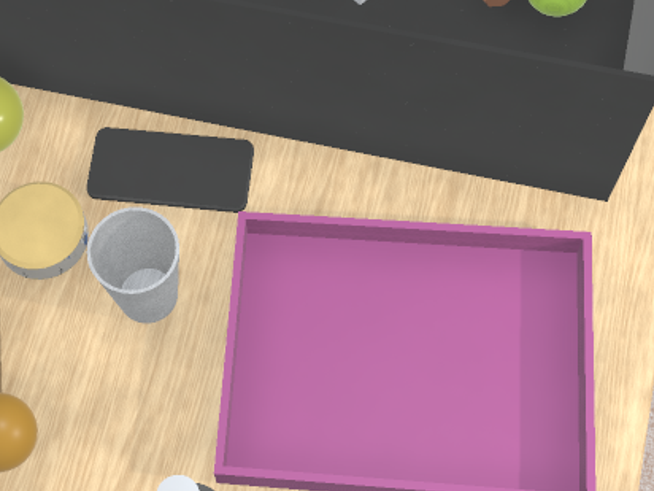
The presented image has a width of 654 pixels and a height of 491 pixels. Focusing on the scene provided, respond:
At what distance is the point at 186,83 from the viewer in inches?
47.63

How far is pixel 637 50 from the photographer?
1217 millimetres

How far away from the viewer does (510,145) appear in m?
1.19

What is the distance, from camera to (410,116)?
117.8 centimetres

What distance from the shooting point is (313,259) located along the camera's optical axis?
1.22 metres

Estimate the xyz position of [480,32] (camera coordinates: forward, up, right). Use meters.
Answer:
(1.309, 0.203, 0.145)

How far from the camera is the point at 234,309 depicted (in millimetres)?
1168

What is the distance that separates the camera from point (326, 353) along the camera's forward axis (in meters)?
1.19

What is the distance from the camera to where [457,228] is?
1.20 meters

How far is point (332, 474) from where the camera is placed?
45.22 inches
